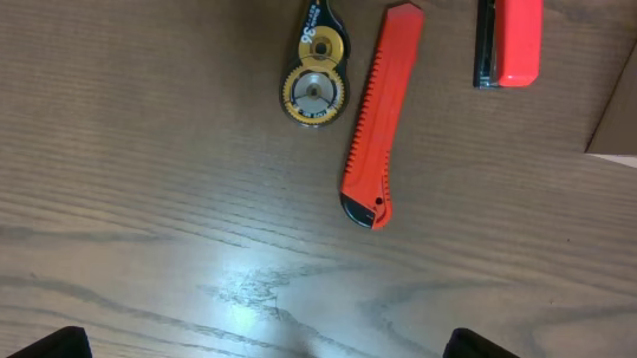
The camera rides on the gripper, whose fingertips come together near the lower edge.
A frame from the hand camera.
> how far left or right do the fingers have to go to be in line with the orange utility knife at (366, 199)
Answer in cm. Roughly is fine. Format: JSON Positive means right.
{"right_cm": 7}
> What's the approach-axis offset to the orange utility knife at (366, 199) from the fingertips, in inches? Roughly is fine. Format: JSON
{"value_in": 7}
